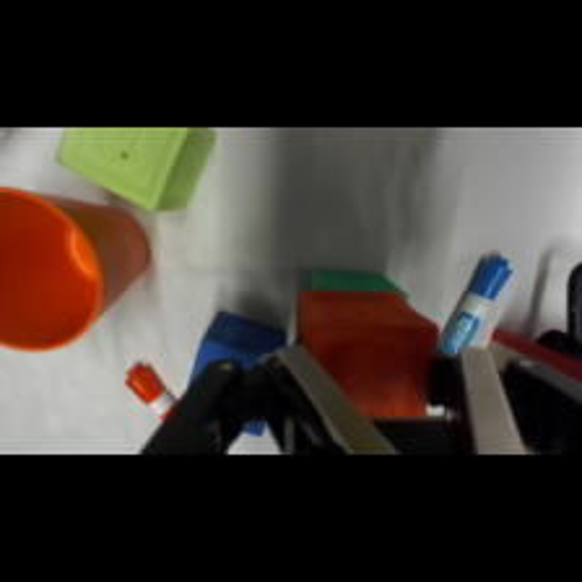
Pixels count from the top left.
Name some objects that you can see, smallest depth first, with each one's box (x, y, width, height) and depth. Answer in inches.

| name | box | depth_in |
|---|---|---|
| green block | [57, 127, 159, 83] | 6.5 |
| blue block | [190, 312, 96, 124] | 8.0 |
| green block | [307, 270, 101, 31] | 8.1 |
| orange cup | [0, 187, 151, 164] | 8.5 |
| blue marker | [439, 257, 73, 99] | 8.6 |
| red marker | [125, 364, 52, 57] | 9.5 |

